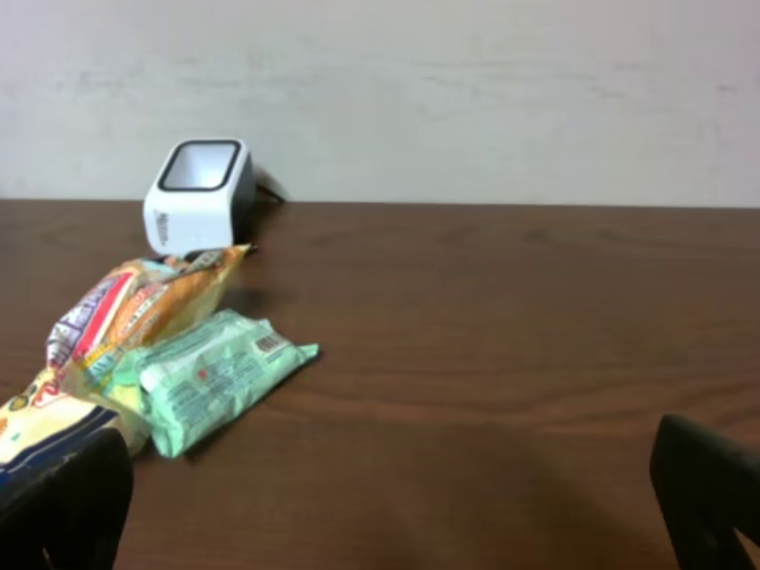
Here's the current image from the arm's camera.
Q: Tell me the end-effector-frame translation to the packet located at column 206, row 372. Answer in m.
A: left 0.107 m; down 0.109 m; forward 0.189 m
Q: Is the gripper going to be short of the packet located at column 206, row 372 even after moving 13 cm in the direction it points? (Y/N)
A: Y
